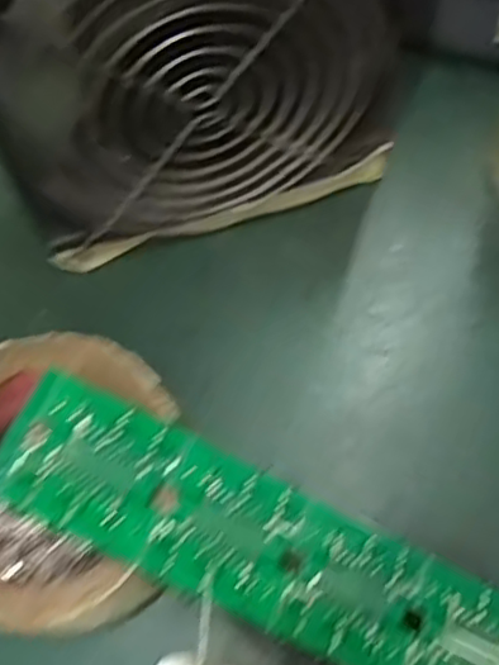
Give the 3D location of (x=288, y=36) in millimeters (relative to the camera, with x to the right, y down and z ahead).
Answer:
(13, -100, 251)

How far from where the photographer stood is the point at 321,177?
32.1 cm

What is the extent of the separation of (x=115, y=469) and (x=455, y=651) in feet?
0.392

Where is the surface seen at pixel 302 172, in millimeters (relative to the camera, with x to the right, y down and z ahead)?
(22, -67, 313)

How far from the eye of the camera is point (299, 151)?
0.987ft

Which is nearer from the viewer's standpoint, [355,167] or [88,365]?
[88,365]

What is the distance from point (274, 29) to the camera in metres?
0.247

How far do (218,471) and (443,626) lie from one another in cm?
8.6

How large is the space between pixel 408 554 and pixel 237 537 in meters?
0.058

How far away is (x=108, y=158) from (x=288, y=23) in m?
0.081

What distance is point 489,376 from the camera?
0.962ft

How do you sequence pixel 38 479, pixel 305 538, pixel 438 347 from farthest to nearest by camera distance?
pixel 438 347
pixel 305 538
pixel 38 479

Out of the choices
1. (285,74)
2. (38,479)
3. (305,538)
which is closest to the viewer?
(38,479)

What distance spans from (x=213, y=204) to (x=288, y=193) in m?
0.034

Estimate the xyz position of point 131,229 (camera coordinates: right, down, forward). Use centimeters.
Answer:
(-4.9, -4.2, 30.8)

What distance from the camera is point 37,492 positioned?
211 millimetres

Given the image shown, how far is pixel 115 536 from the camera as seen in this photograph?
213 millimetres

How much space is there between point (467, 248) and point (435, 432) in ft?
0.264

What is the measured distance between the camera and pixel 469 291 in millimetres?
307

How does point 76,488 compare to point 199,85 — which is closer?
point 76,488

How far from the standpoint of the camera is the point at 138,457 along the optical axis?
224 mm

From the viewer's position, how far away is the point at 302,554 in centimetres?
23.1

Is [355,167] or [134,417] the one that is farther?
[355,167]
